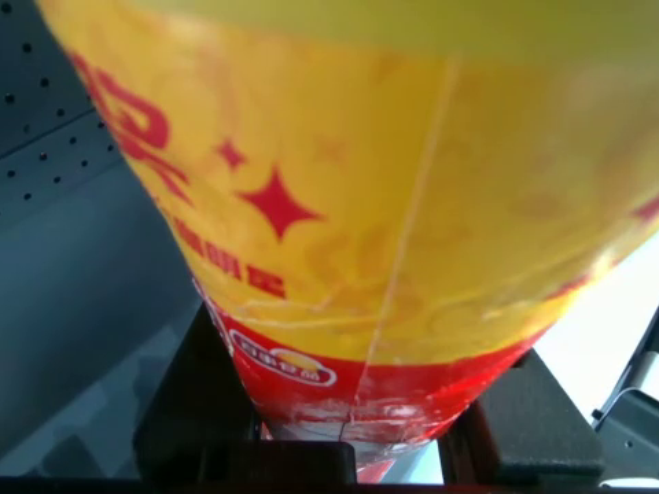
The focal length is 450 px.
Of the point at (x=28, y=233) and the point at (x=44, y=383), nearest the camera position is the point at (x=44, y=383).
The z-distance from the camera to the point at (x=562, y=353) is 18 inches.
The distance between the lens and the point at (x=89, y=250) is 13 inches.
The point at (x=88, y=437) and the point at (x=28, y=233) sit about 6 inches from each other.
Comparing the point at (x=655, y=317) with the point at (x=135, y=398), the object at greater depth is the point at (x=655, y=317).
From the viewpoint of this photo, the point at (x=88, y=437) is 10 inches away.
